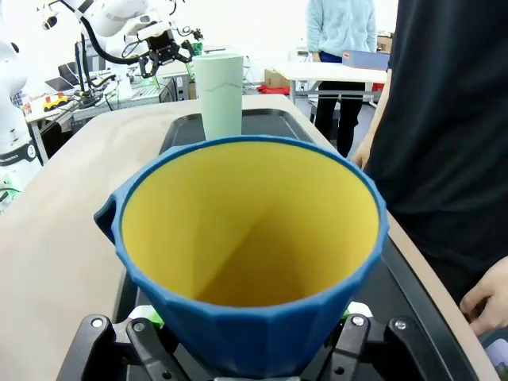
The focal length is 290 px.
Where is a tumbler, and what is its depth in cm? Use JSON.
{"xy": [219, 94], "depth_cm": 44.6}
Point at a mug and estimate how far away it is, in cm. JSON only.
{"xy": [246, 237], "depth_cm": 13.5}
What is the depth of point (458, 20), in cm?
22.6
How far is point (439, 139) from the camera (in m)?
0.32
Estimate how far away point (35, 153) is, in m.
0.65
